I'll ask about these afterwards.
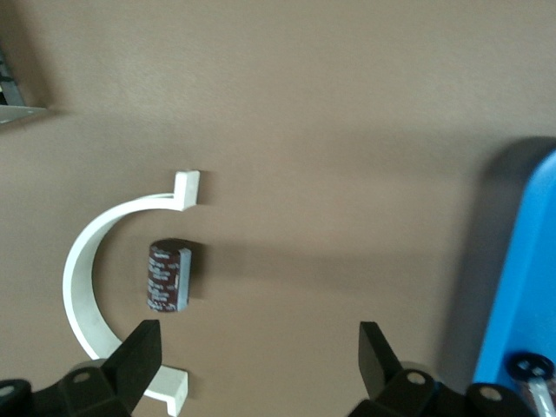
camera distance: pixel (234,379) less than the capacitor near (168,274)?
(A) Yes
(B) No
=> (B) No
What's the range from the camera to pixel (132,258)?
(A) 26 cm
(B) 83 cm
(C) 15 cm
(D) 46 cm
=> (A) 26 cm
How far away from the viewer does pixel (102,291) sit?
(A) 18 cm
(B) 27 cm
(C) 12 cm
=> (B) 27 cm
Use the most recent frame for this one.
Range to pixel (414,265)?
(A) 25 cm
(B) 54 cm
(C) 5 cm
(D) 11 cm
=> (A) 25 cm
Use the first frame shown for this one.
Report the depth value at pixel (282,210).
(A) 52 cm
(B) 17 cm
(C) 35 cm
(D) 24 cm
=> (D) 24 cm
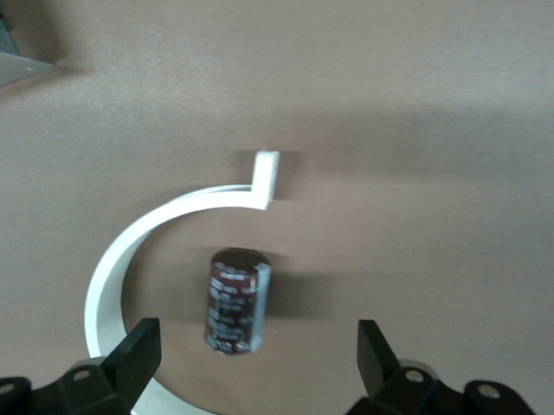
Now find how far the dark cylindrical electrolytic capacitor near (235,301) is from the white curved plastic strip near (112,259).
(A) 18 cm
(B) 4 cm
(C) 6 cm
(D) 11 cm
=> (C) 6 cm
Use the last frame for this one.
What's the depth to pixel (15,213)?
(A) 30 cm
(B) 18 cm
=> (B) 18 cm
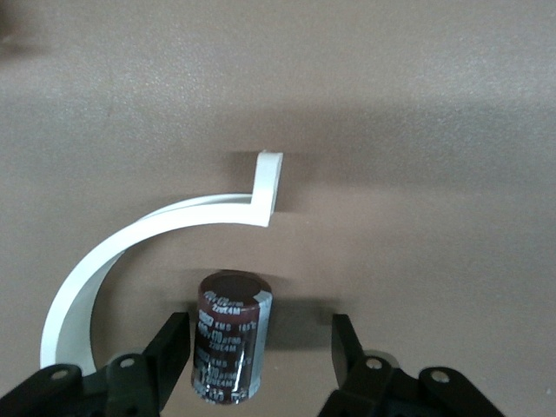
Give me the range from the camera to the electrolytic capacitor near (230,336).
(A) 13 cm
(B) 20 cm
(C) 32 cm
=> (A) 13 cm
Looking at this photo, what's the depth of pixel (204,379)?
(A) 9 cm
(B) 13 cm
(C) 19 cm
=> (B) 13 cm
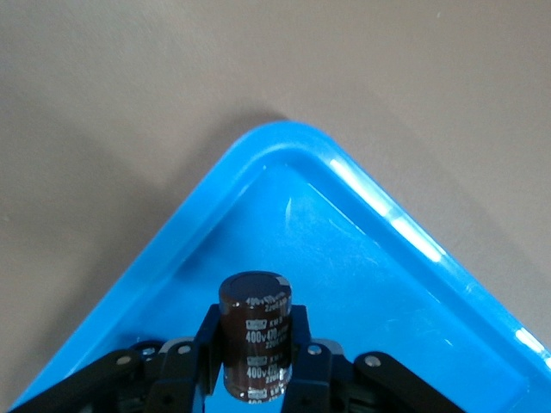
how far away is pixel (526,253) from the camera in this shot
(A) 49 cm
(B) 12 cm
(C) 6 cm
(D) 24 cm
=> (D) 24 cm
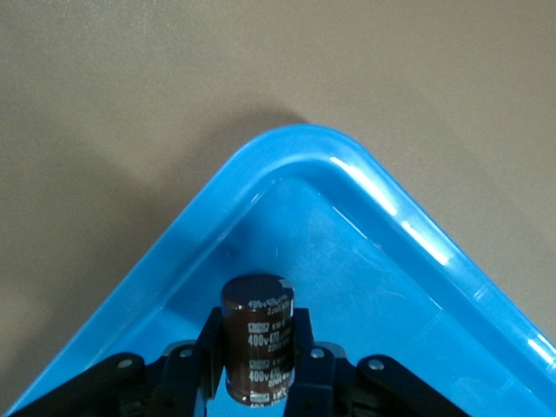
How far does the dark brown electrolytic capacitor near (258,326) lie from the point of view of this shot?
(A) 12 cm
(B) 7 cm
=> (A) 12 cm
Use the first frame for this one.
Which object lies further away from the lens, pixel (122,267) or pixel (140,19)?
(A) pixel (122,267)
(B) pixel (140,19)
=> (A) pixel (122,267)
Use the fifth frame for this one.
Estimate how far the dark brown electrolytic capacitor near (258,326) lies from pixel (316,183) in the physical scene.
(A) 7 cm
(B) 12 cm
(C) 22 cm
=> (A) 7 cm
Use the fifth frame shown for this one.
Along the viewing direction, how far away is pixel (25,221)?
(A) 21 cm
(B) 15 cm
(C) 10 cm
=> (B) 15 cm
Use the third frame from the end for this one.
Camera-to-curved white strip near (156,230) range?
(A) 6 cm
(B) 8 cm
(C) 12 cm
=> (C) 12 cm
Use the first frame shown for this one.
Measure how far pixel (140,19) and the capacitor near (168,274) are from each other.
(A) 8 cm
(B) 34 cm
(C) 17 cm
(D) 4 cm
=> (C) 17 cm
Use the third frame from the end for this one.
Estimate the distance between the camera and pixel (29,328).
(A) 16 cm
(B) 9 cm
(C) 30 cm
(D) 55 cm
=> (A) 16 cm
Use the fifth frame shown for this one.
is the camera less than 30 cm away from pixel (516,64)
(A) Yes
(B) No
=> (A) Yes
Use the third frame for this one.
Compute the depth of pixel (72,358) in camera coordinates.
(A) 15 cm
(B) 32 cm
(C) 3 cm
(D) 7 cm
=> (A) 15 cm
